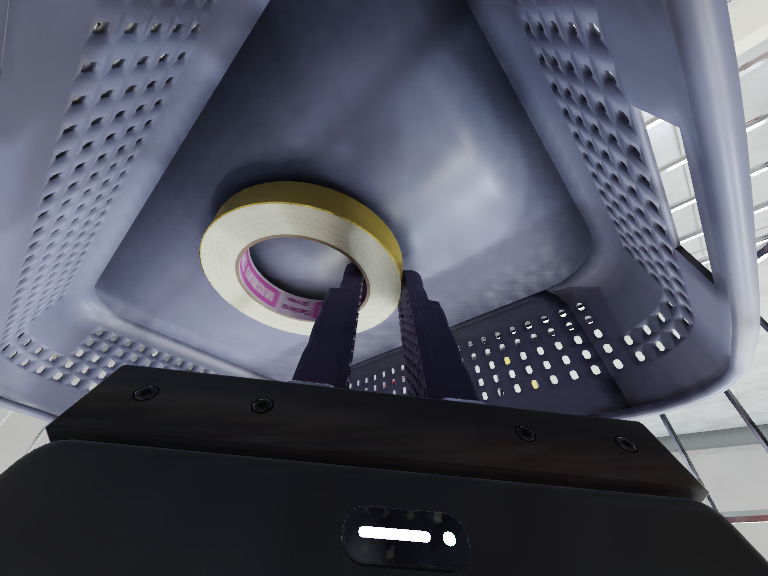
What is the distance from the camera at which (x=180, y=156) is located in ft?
0.53

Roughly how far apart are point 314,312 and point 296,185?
9.7 cm

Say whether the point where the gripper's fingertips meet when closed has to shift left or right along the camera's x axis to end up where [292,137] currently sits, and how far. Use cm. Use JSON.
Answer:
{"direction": "left", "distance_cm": 4.1}

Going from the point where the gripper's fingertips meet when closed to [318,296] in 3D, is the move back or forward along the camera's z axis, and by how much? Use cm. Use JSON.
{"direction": "forward", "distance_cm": 3.6}

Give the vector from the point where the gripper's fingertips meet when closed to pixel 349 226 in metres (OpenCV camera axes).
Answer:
(-0.015, -0.027, -0.052)

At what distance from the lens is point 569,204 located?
0.17m

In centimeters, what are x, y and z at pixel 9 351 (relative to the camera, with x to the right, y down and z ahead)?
(-25.9, 4.4, 22.2)

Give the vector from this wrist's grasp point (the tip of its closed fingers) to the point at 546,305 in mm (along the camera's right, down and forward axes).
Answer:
(116, 15, 17)

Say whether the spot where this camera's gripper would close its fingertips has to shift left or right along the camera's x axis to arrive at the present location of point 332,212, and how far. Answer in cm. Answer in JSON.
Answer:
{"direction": "left", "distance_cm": 2.3}

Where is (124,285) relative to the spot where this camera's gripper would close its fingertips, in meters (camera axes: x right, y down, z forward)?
(-0.199, 0.001, 0.040)

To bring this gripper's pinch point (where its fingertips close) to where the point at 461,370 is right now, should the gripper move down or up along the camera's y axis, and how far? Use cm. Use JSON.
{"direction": "down", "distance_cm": 3.1}

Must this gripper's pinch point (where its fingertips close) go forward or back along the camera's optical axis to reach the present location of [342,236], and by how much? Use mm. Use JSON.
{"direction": "back", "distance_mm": 46}

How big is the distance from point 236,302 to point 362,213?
0.11 m

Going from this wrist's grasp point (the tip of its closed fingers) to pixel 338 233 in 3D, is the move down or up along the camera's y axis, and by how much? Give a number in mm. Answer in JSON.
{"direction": "up", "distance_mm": 25}

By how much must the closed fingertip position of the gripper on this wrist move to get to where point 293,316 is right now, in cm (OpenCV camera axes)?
(-6.1, 2.2, 1.3)

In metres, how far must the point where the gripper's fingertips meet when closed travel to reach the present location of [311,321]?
0.06

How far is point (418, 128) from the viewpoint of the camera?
0.14 m

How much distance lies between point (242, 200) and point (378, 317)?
0.11 metres

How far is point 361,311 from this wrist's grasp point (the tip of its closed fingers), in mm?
22

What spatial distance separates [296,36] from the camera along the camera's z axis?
121mm
